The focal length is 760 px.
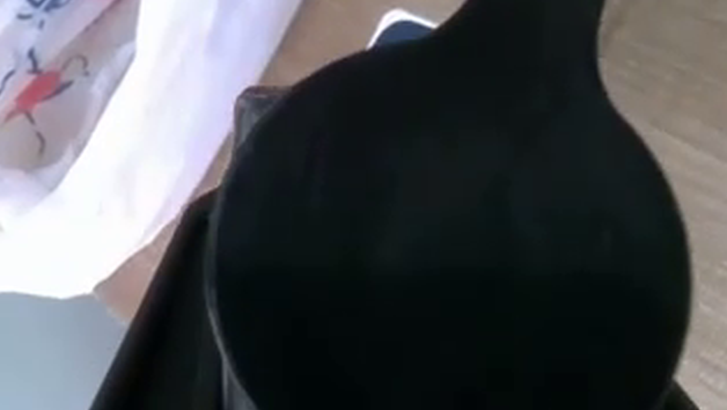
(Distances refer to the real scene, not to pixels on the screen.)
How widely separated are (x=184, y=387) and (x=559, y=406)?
0.149 ft

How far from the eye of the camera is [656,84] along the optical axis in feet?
1.01

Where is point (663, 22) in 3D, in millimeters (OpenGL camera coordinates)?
(117, 72, -313)

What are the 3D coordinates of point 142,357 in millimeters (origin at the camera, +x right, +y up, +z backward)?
(-27, -19, -91)

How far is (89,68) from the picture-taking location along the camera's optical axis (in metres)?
0.44

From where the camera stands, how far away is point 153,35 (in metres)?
0.32

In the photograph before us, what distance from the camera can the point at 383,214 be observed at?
6.4 cm

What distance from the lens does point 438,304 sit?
0.208ft

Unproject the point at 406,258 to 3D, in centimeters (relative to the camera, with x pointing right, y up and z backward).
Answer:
(0.4, -0.5, -6.4)

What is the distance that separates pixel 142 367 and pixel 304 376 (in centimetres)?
3.9

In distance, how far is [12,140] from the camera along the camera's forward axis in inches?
16.78

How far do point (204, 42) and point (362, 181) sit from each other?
0.29m

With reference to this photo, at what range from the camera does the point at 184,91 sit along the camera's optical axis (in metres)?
0.33

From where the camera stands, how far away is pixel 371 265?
6.3 centimetres

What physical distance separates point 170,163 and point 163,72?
4.1 centimetres

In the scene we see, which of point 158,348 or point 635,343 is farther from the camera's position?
point 158,348

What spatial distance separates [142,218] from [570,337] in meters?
0.30

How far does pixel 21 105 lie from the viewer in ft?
1.41
